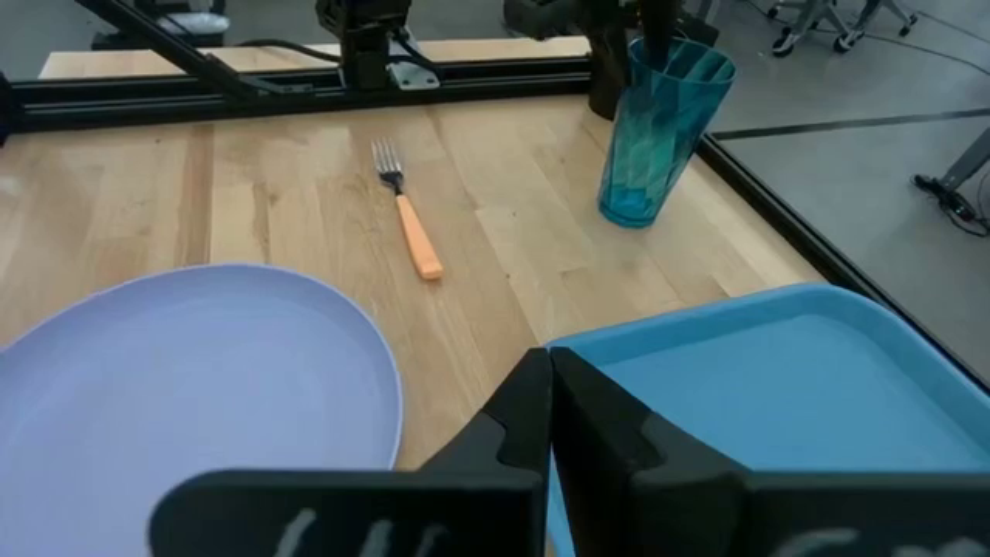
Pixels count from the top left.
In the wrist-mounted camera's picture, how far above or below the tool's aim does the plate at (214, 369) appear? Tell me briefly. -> Around 11.5 centimeters down, I think.
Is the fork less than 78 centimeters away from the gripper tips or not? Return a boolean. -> true
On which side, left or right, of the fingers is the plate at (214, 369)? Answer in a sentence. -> That's left.
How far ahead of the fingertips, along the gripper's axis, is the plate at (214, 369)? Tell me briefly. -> Around 19.2 centimeters to go.
